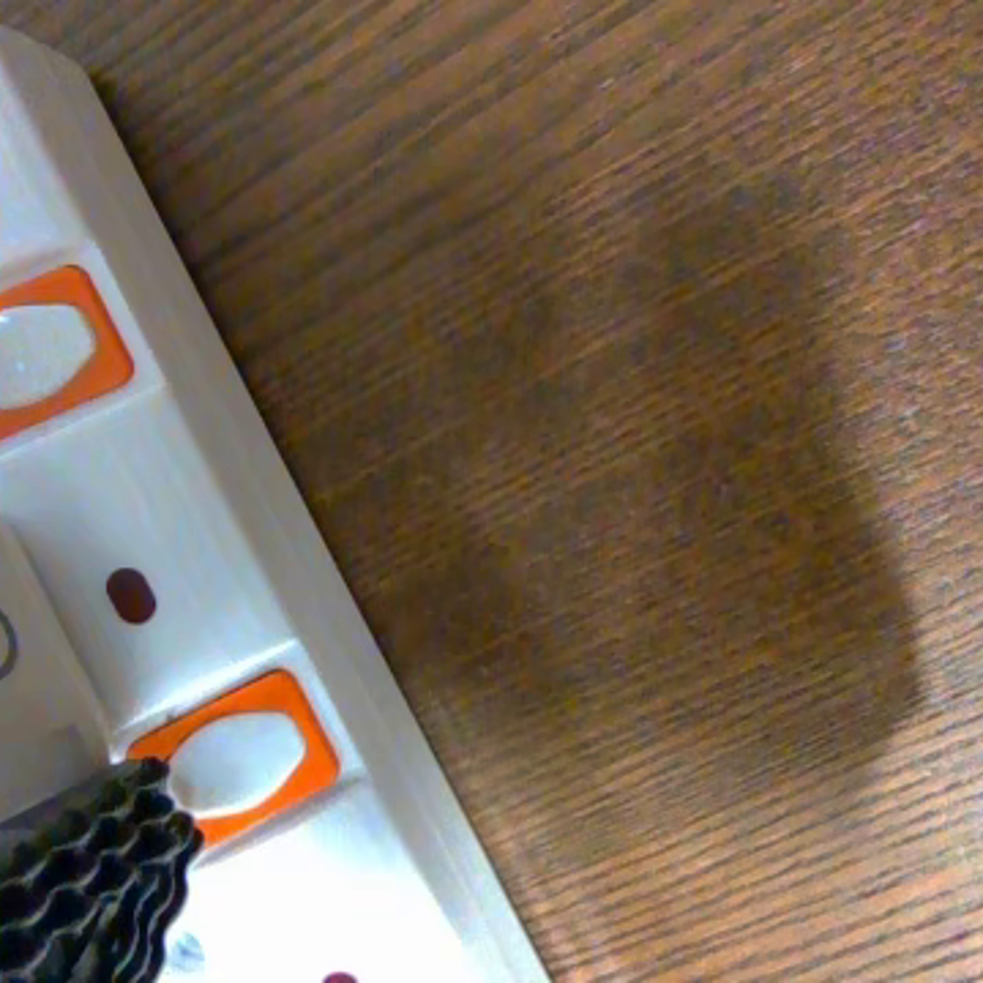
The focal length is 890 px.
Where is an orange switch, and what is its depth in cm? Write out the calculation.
Pixel: (247, 752)
Edges: (207, 706), (265, 817)
Apparent span = sqrt((265 - 207)^2 + (817 - 706)^2) = 125 px
True span: about 1.5 cm
Distance = focal length * true span / apparent span = 890 * 1.5 / 125 = 10.7 cm
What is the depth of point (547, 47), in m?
0.12
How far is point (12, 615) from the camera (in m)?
0.09
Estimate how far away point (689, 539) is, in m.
0.12
